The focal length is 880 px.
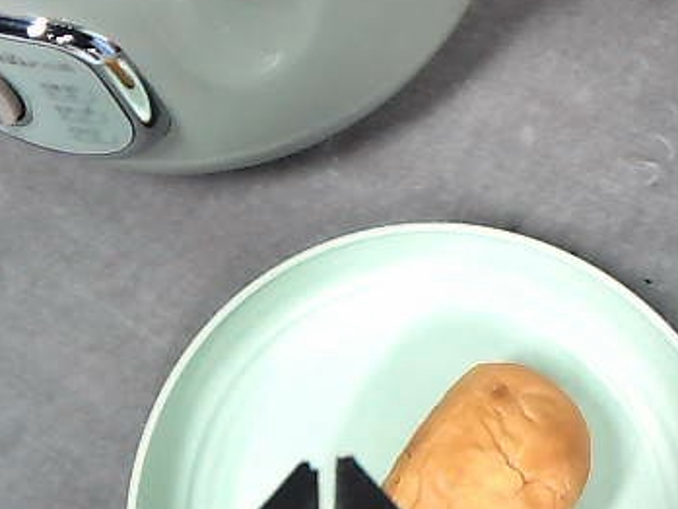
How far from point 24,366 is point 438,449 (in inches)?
7.10

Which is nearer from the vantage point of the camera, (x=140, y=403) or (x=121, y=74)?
(x=121, y=74)

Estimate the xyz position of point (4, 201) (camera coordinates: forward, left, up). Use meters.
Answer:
(0.384, 0.146, 0.023)

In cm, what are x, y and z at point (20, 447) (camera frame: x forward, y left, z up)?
(33.9, 12.4, -7.5)

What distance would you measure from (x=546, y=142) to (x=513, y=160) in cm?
1.5

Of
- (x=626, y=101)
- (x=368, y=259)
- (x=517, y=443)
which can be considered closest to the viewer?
(x=517, y=443)

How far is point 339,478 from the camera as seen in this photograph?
0.404 ft

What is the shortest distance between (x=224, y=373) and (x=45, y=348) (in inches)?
3.27

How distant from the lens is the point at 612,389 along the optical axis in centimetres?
30.7

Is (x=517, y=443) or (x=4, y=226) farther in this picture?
(x=4, y=226)

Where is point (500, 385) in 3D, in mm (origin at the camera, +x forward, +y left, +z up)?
(275, -50, -41)

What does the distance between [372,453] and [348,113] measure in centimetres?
12.6

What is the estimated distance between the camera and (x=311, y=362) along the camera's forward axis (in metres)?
0.328

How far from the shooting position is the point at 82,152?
1.054ft

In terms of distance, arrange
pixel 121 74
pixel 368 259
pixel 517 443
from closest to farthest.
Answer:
pixel 517 443 < pixel 121 74 < pixel 368 259

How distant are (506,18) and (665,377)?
0.170m

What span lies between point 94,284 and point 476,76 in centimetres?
18.2

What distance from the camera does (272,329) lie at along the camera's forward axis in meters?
0.328

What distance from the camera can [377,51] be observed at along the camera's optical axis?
1.024 feet

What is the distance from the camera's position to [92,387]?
34.4 centimetres

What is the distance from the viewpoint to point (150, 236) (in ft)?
1.203

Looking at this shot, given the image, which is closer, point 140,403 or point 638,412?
point 638,412

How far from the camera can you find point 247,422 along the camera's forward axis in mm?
321
